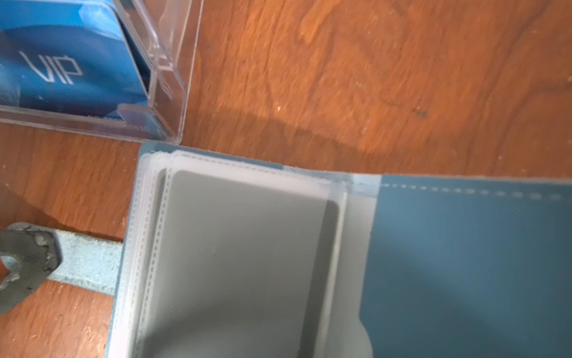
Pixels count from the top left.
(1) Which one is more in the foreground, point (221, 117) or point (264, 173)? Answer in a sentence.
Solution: Point (221, 117) and point (264, 173) differ in depth, and the closer of them is point (264, 173).
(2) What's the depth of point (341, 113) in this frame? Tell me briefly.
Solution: The camera is separated from point (341, 113) by 132 millimeters.
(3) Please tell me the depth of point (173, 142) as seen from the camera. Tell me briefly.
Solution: The camera depth at point (173, 142) is 130 millimeters.
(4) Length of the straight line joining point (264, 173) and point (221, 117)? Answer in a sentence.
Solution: The actual distance between point (264, 173) and point (221, 117) is close to 43 millimeters.
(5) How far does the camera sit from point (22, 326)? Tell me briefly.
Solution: Point (22, 326) appears at a camera distance of 124 millimeters.
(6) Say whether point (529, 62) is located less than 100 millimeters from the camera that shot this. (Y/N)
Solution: N
